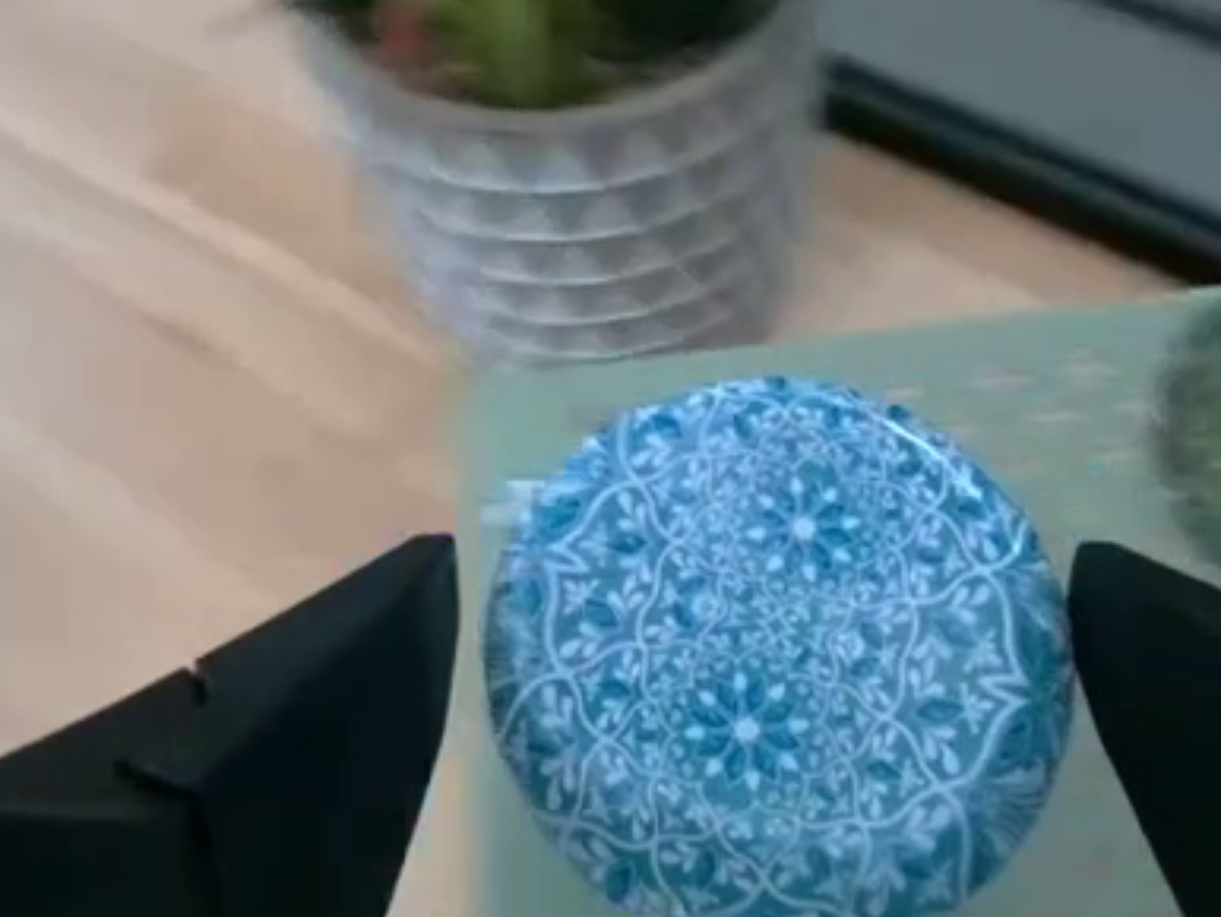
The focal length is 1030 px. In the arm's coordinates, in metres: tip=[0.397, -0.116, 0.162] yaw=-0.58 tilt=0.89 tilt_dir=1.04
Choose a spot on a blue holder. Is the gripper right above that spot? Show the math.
Blue holder: pixel (776, 652)
Going straight down, the gripper lands at: (779, 591)
Error right in the picture: about -0.001 m
Error up in the picture: about -0.011 m
Picture right, in the arm's axes = (cos(yaw), sin(yaw)) = (cos(-0.58), sin(-0.58)) = (0.836, -0.548)
Picture up, in the arm's axes = (-sin(yaw), cos(yaw)) = (0.548, 0.836)
Move = error right * picture right + error up * picture up = -0.001 * (0.836, -0.548) + (-0.011) * (0.548, 0.836) = (-0.007, -0.009) m
Goal = tip + move = (0.397, -0.116) + (-0.007, -0.009) = (0.390, -0.125) m
Length of the move = sqrt((-0.007)^2 + (-0.009)^2) = 0.011 m
Lined up (within 0.02 m)? 0.011 < 0.02, so yes
